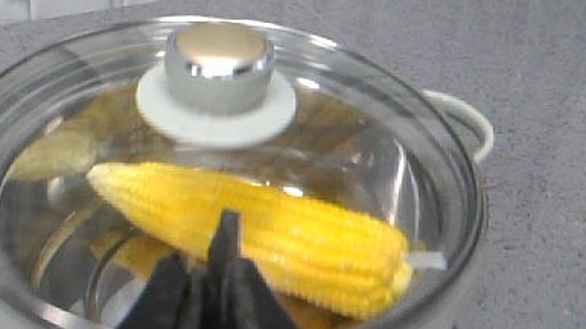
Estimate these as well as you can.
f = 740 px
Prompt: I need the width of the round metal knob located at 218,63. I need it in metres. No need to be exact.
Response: ~0.04 metres

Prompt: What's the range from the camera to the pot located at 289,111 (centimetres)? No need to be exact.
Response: ~32 centimetres

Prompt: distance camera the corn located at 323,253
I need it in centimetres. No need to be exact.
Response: ~36 centimetres

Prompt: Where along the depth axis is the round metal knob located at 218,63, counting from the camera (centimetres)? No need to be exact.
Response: ~30 centimetres

